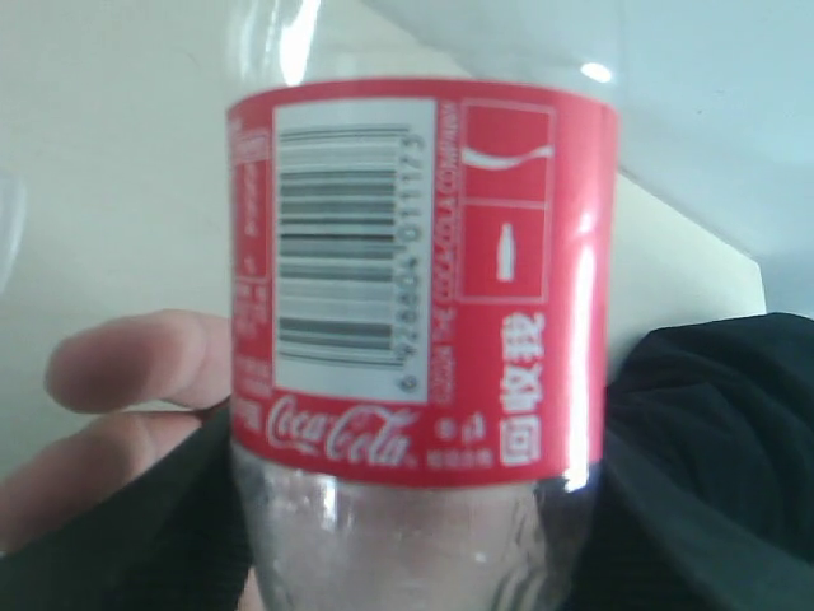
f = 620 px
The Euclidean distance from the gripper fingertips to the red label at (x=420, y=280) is 5.8 cm.
